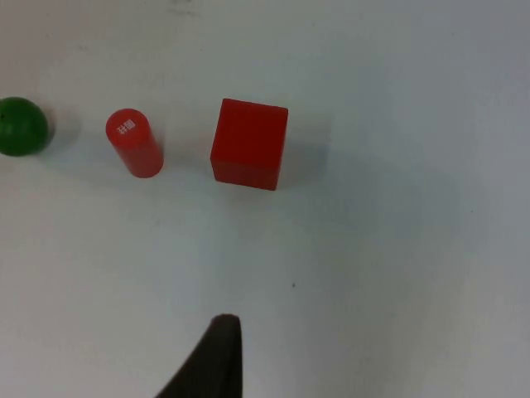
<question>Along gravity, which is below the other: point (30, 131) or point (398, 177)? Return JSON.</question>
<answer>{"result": "point (398, 177)"}</answer>
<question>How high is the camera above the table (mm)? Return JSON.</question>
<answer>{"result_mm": 367}</answer>
